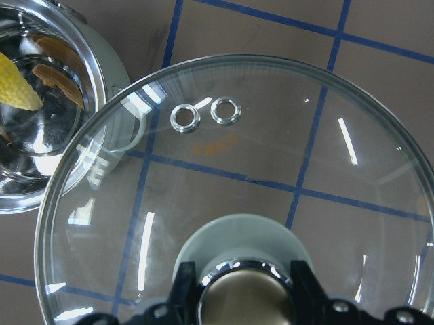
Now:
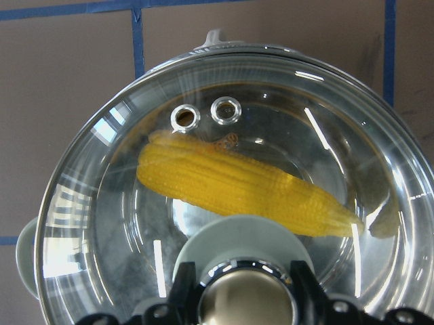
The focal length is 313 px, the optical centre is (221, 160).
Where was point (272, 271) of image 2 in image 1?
moved
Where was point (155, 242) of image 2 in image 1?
out of view
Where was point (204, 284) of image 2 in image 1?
moved
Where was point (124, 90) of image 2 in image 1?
out of view
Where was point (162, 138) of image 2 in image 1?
out of view
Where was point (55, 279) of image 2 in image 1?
out of view
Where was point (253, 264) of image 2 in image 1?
moved
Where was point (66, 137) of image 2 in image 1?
out of view
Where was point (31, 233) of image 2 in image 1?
out of view
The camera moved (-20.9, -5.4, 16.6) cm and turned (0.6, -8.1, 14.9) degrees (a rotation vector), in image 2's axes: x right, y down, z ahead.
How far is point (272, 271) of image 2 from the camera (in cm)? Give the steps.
Match in image 1: it moved, so can't triangulate
Depth by eye ≈ 13.4 cm
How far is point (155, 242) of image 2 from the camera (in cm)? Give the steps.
Match in image 1: out of view, so can't triangulate
Depth by eye ≈ 28.1 cm
